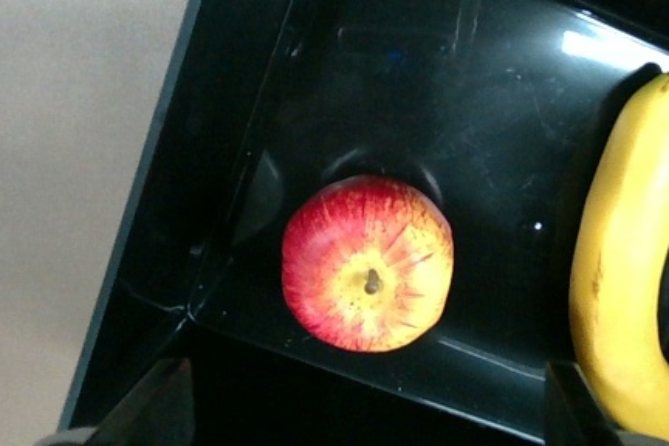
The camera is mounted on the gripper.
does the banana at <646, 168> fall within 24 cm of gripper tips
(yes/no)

Yes.

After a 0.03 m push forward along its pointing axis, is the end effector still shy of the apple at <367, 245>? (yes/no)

Yes.

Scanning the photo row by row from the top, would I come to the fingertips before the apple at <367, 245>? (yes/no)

No.

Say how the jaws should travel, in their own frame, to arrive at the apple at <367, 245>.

Left by 0.5 cm, then up by 2.6 cm, then forward by 7.1 cm.

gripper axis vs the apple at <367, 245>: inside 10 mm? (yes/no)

No.

